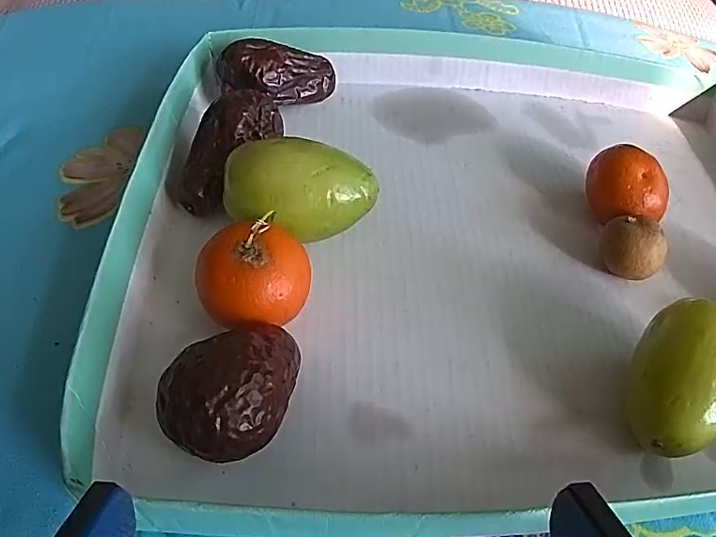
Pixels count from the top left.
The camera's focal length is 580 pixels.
Operator: Does the big dark wrinkled fruit @ (224, 397) have a width larger than 1.8 cm?
1. Yes
2. No
Robot: 1
Operator: Please compare the shallow teal-rimmed tray and the green fruit @ (688, 371) and say which is nearer to the camera.
1. the shallow teal-rimmed tray
2. the green fruit
Robot: 2
